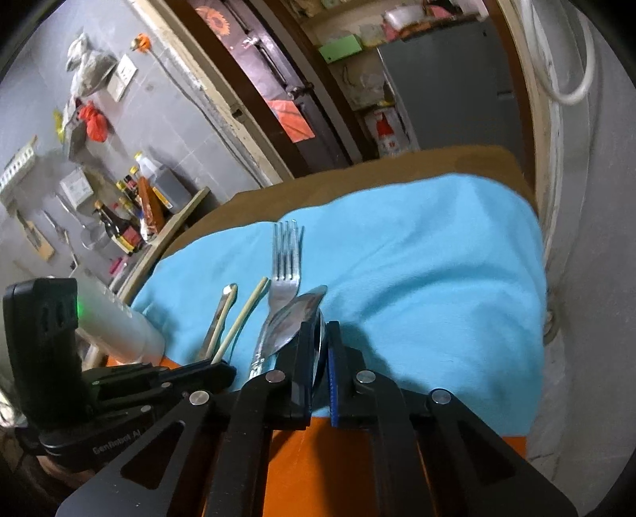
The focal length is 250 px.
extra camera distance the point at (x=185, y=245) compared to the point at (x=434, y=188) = 7.3 inches.
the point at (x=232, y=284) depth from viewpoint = 8.2 inches.
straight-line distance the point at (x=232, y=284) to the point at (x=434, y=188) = 7.0 inches.
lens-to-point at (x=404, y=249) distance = 4.9 inches.
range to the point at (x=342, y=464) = 3.3 inches.
